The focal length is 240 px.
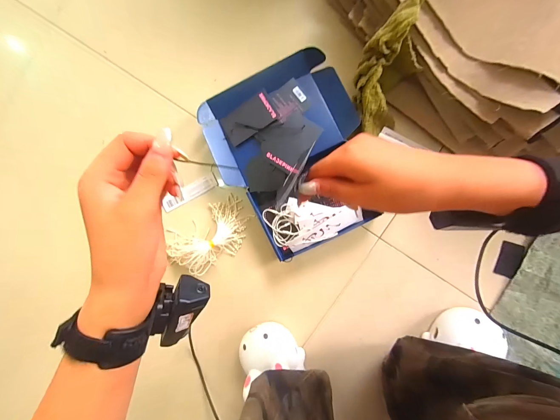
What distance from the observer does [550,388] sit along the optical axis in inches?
6.84

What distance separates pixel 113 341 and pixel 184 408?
20.97 inches

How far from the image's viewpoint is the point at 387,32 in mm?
328

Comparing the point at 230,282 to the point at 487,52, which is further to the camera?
the point at 230,282

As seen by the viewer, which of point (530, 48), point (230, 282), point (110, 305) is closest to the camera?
point (110, 305)

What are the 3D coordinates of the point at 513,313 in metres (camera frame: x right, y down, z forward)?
(0.423, 0.188, 0.435)

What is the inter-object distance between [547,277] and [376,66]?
46.5 cm

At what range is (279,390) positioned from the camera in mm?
333

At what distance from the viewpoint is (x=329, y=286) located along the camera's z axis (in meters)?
0.48

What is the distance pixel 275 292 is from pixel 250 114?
13.69 inches

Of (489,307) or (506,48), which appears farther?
(489,307)

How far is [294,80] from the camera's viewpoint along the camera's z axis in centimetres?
43.1

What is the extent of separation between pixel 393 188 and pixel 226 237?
346 millimetres

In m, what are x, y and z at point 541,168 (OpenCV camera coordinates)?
(0.176, -0.028, 0.162)

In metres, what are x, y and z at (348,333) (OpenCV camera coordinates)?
(0.146, 0.263, 0.512)

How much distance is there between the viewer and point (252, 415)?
240mm

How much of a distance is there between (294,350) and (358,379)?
0.17 m

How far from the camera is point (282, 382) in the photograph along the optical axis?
34.2cm

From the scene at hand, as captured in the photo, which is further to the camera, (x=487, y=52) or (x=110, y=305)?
(x=487, y=52)

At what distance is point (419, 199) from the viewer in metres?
0.18

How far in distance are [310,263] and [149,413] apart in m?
0.48

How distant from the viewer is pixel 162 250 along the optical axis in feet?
0.65

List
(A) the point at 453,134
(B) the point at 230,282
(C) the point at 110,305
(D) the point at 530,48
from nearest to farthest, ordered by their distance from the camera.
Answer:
(C) the point at 110,305 < (D) the point at 530,48 < (A) the point at 453,134 < (B) the point at 230,282
